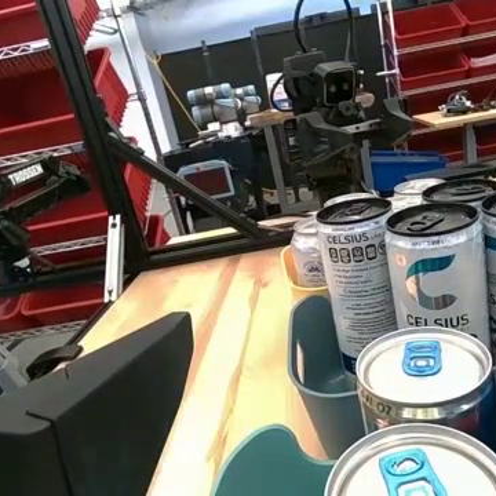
Question: What advance is still needed to bring the fingertips level with the blue-tabbed soda can at (423, 369) (cm)?
Answer: Only counting the approach direction, the blue-tabbed soda can at (423, 369) is forward of the fingertip plane by 5.1 centimetres.

Question: By how much, and which way, is the blue-tabbed soda can at (423, 369) off to the side of the gripper (cm)?
Answer: The left/right displacement of the blue-tabbed soda can at (423, 369) relative to the tool tip is 3.5 centimetres right.

Question: Per the end effector's camera, does it need to go up or down to point at the blue-tabbed soda can at (423, 369)?
Answer: For the fingers to point right at the blue-tabbed soda can at (423, 369), the wrist-cam view says move down.

